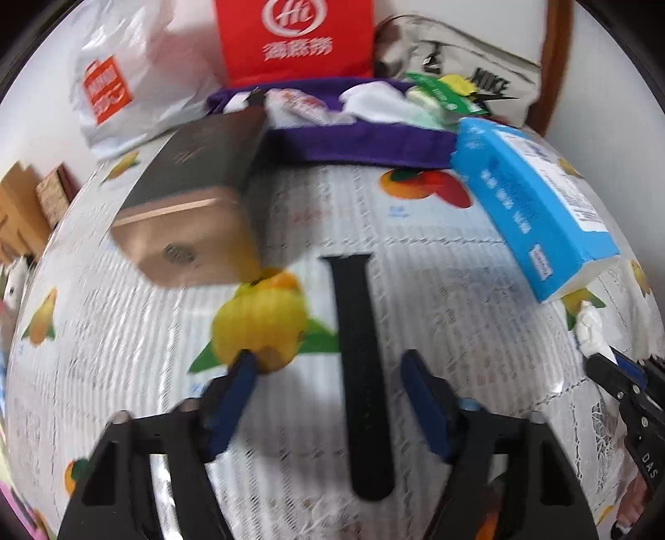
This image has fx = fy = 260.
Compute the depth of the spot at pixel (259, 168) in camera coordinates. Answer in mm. 135 millimetres
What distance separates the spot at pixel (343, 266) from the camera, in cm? 15.0 centimetres
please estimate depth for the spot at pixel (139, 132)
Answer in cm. 24.9 centimetres
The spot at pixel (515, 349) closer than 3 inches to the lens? no
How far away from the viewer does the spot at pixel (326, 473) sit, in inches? 3.7 inches
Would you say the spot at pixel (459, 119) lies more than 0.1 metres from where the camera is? yes
